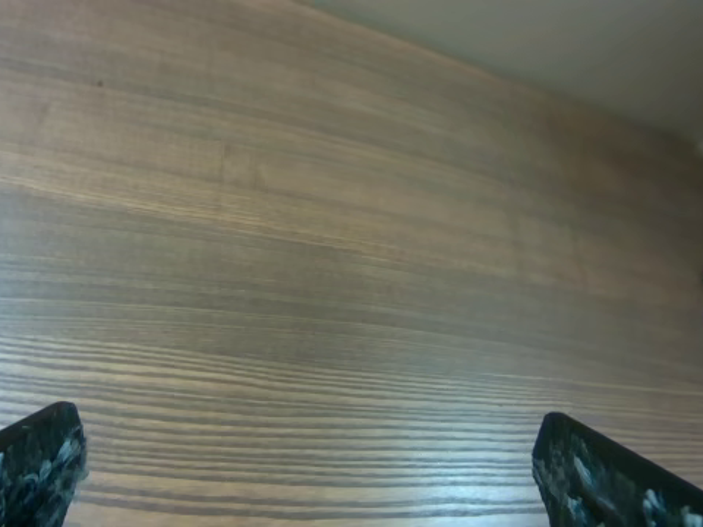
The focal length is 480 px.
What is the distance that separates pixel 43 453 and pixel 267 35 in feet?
1.98

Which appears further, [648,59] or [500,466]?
[648,59]

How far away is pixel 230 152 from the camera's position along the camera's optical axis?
1.571ft

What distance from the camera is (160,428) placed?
1.100ft

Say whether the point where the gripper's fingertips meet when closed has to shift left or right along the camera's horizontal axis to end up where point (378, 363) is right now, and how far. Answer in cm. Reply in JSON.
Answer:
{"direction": "right", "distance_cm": 3.2}

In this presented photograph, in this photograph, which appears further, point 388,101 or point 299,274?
point 388,101

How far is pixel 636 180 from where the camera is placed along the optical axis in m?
0.82

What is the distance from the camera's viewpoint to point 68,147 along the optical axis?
1.317 ft

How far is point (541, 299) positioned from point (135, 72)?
20.44 inches

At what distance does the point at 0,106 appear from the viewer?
391 millimetres

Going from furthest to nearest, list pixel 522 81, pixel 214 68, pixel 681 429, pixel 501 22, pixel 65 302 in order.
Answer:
1. pixel 522 81
2. pixel 501 22
3. pixel 681 429
4. pixel 214 68
5. pixel 65 302

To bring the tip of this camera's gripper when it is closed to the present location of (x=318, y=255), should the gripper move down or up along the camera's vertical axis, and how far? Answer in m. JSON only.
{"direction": "up", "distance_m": 0.042}

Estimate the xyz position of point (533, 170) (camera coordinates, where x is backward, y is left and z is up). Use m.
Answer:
(-0.703, -0.261, 0.134)

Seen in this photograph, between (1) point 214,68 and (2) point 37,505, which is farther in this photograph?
(1) point 214,68

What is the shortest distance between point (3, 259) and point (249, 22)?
0.41 meters

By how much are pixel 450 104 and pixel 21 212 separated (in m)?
0.56

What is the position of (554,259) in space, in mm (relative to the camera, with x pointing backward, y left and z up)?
(-630, -259, 5)

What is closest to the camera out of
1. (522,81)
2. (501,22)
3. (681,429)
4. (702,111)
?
(681,429)

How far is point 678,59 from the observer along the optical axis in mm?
823

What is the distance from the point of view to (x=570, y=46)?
2.548 feet

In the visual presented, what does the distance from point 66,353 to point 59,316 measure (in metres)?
0.03

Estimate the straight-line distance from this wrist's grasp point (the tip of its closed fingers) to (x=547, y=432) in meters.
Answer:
0.05

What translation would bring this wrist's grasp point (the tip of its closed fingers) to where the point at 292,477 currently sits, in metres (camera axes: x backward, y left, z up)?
(-0.266, 0.038, -0.131)

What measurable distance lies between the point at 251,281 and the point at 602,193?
1.954 feet

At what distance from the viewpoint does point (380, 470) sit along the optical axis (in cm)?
39.6

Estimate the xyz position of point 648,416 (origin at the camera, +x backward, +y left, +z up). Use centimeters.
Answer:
(-56.8, -34.0, -17.6)

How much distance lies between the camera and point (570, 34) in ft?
2.48
